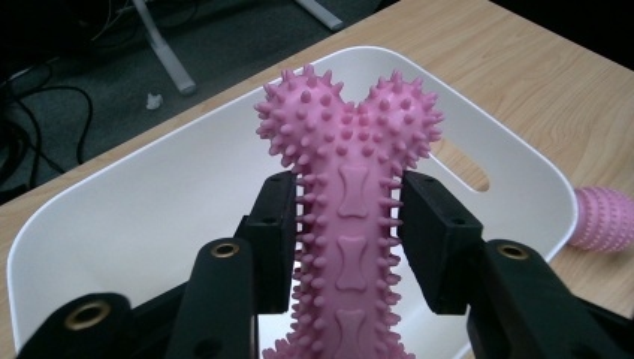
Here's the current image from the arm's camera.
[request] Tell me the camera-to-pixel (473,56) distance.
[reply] 0.45 metres
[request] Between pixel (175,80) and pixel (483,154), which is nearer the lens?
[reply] Pixel (483,154)
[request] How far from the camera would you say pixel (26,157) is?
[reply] 1.20 metres
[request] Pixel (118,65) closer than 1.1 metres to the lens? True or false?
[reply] False
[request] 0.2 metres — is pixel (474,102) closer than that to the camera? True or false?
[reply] False
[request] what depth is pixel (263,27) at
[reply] 1.58 metres
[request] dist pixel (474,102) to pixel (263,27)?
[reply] 1.42 metres
